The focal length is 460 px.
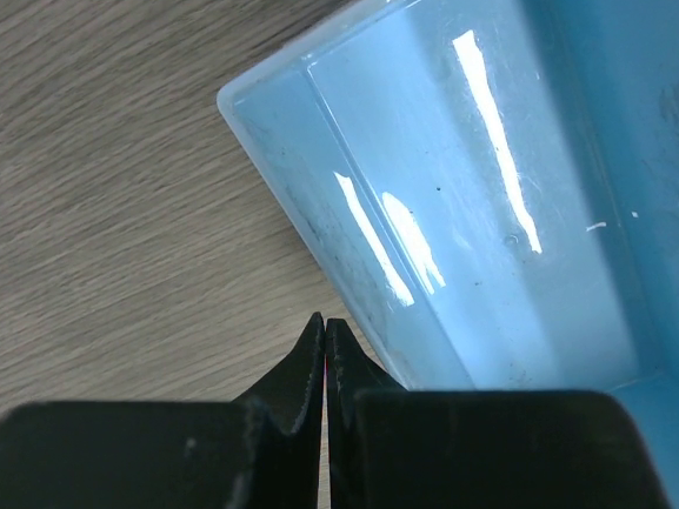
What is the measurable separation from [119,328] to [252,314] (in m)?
0.05

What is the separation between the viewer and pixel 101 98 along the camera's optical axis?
143 mm

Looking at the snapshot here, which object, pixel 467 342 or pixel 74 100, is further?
pixel 467 342

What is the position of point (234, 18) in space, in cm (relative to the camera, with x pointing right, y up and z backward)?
(-3.0, 6.7, -13.3)

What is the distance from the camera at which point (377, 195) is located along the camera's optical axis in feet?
0.50

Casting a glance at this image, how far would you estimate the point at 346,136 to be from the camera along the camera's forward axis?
14.7 centimetres

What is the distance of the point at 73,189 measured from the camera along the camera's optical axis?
0.15 meters

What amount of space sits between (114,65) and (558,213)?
0.15 m

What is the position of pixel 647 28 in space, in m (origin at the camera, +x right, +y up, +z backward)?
(0.075, 0.055, -0.112)

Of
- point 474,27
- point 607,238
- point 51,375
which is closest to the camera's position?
point 474,27

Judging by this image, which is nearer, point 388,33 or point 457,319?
point 388,33

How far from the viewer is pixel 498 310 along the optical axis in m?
0.17

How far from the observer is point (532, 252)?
160mm

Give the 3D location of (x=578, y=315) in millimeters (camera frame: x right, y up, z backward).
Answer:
(88, -23, -169)

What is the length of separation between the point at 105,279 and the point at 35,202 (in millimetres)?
34

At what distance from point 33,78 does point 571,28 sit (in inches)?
6.27

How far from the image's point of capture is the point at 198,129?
5.75 inches

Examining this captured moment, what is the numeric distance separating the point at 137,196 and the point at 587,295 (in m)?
0.16

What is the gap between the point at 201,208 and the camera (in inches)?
6.18

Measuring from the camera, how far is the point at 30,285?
0.17 metres

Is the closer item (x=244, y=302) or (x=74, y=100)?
(x=74, y=100)

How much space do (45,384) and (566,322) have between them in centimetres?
21.2

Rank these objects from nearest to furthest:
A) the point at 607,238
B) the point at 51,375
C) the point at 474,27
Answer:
1. the point at 474,27
2. the point at 607,238
3. the point at 51,375
